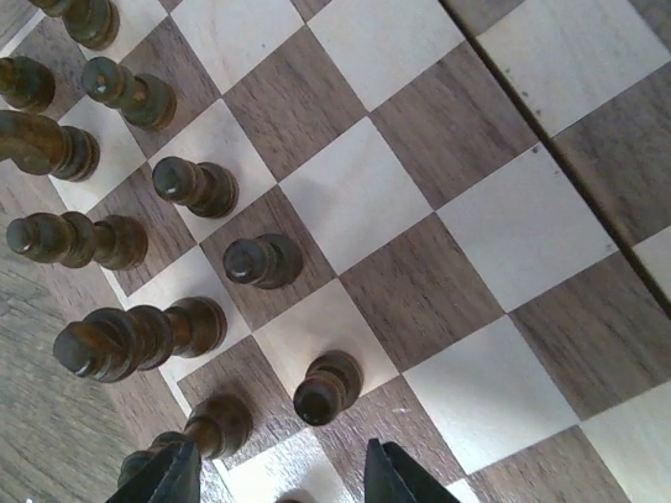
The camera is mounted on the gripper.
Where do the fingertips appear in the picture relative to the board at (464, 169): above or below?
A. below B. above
A
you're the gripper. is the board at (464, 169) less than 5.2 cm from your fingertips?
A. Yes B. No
B
